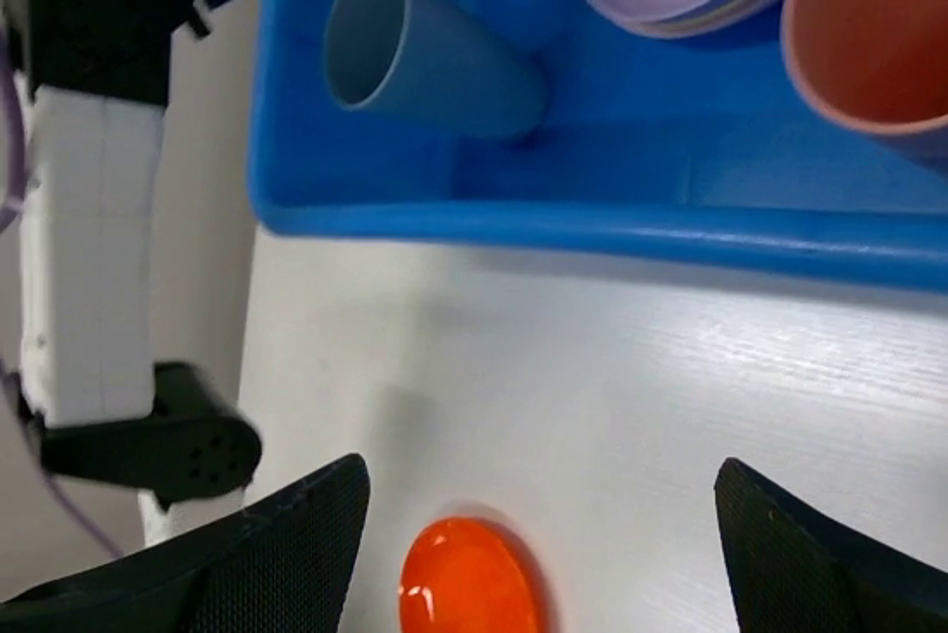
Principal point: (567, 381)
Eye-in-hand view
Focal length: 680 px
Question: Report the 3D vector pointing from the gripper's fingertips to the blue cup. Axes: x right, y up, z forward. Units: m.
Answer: [-0.082, 0.197, 0.220]

